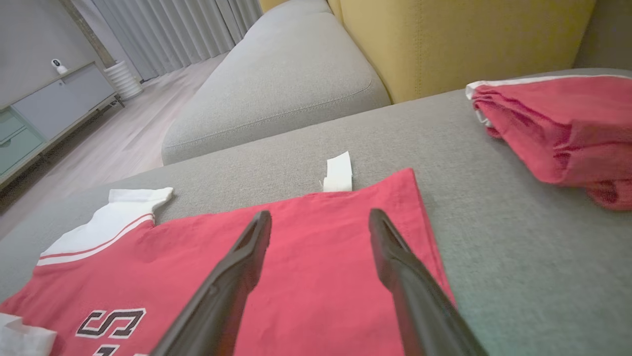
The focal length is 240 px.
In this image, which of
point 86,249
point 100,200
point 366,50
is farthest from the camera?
point 366,50

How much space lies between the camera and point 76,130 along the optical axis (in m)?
2.494

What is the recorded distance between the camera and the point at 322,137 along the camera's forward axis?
31.8cm

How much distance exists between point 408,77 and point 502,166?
0.320m

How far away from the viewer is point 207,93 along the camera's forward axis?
67.6cm

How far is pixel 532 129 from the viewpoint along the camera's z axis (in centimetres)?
17.0

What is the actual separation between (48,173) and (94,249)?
2.373 m

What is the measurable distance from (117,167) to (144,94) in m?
1.865

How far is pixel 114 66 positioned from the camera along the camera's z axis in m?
2.621

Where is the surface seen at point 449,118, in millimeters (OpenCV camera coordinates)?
(150, -90, 273)

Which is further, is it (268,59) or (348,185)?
(268,59)

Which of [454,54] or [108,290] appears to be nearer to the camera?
[108,290]

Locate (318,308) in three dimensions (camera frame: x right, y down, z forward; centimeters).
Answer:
(0.1, 7.0, 15.3)

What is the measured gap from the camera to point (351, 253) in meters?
0.175

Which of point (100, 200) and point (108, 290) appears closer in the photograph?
point (108, 290)

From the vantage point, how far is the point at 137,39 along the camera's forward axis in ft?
10.187

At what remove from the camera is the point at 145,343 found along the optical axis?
0.559 feet

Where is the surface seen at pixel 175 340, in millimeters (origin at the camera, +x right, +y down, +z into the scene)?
(-33, 33, 56)

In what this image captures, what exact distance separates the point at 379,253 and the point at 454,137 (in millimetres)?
210

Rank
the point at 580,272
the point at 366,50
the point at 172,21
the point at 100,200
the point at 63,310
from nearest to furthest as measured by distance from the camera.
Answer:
the point at 580,272 < the point at 63,310 < the point at 100,200 < the point at 366,50 < the point at 172,21

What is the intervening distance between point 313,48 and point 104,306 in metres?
0.764

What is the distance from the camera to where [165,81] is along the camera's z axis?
3023 mm

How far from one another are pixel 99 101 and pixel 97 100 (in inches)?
1.15
